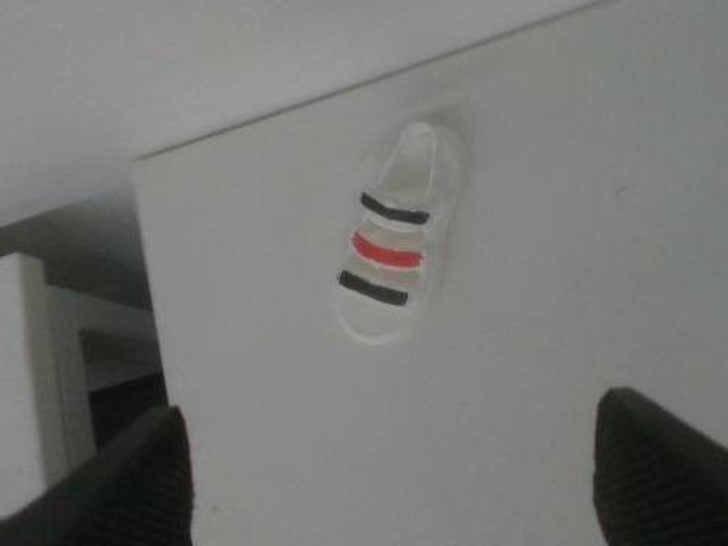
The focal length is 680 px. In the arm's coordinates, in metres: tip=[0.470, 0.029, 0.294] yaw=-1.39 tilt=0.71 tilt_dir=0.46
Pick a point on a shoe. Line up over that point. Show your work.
Shoe: pixel (392, 251)
Spot straight below the gripper: (510, 464)
Error right in the picture: about -0.049 m
Error up in the picture: about 0.112 m
Picture right, in the arm's axes = (cos(yaw), sin(yaw)) = (cos(-1.39), sin(-1.39)) = (0.180, -0.984)
Picture up, in the arm's axes = (-sin(yaw), cos(yaw)) = (0.984, 0.180)
Move = error right * picture right + error up * picture up = -0.049 * (0.180, -0.984) + 0.112 * (0.984, 0.180) = (0.101, 0.068) m
Goal = tip + move = (0.470, 0.029) + (0.101, 0.068) = (0.571, 0.097) m
Length of the move = sqrt(0.101^2 + 0.068^2) = 0.122 m
Lined up before the move (within 0.02 m)? 0.122 >= 0.02, so no
